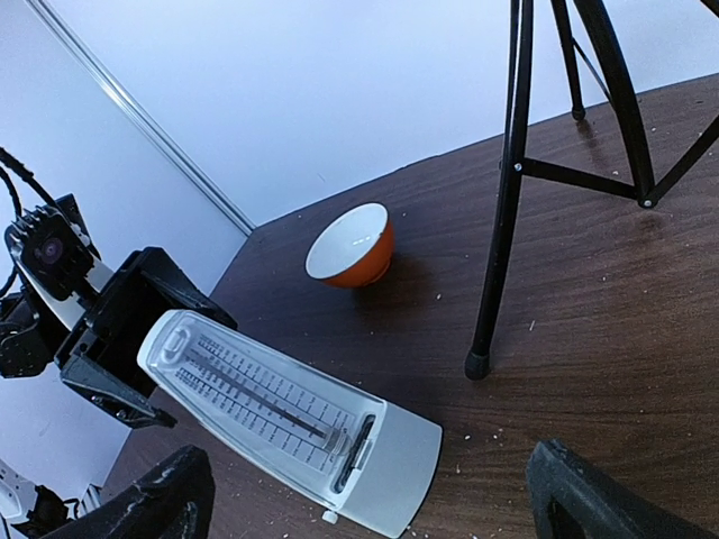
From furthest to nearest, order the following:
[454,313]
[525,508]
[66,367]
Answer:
[454,313]
[525,508]
[66,367]

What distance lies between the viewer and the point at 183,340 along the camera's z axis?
171 millimetres

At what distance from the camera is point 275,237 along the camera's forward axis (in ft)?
2.514

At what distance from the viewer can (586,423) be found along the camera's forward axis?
7.92 inches

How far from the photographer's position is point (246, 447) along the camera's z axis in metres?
0.173

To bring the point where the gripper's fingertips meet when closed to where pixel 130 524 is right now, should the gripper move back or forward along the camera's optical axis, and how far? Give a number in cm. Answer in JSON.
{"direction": "back", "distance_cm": 3.9}

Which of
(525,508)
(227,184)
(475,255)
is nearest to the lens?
(525,508)

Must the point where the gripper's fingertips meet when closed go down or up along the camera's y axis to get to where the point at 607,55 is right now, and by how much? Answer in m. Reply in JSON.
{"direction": "up", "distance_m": 0.193}

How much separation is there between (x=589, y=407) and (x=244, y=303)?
22.14 inches

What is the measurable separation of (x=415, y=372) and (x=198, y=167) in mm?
758

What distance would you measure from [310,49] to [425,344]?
46.7cm

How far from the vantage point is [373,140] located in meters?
0.616

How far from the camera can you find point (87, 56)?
64.0cm

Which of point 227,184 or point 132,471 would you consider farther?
point 227,184

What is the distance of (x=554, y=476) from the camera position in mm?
76

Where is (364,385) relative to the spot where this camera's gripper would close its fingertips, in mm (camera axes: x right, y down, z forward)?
(-2, 57, 254)

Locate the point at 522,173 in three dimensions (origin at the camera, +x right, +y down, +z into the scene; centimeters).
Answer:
(9.2, -5.4, 20.5)

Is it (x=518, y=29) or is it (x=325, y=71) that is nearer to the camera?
(x=518, y=29)

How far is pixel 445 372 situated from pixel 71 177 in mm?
804

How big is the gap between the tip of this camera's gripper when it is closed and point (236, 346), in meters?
0.116

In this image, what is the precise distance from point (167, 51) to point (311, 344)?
630mm

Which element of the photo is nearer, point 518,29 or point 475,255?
point 518,29

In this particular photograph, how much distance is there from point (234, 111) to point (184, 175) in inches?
10.30

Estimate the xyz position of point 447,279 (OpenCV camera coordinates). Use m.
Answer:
(0.084, 0.012, 0.379)

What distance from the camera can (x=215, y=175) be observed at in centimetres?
83.9

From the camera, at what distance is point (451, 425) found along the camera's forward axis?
0.870 ft

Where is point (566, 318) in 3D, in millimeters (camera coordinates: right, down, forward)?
(155, 39, 263)
